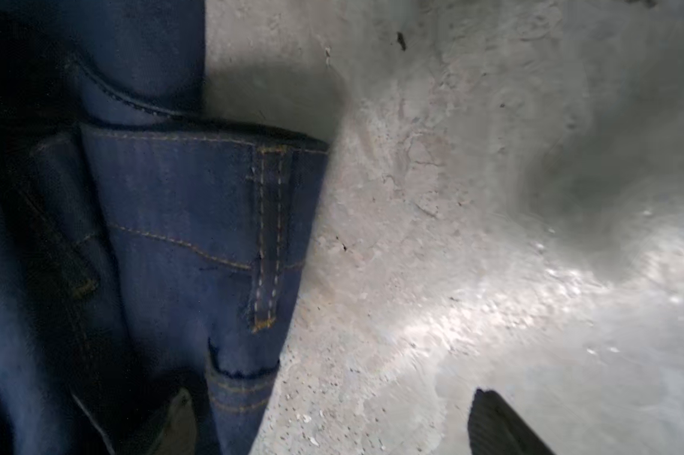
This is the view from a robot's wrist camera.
Input: Please report the left/right offset of the trousers at (37, 203) from the gripper. Roughly is fine.
Output: I'd say 11 cm to the left.
Input: How far ahead along the tool axis is the trousers at (37, 203) from the TCP? Roughly is fine.
Output: 8 cm in the pointing direction.
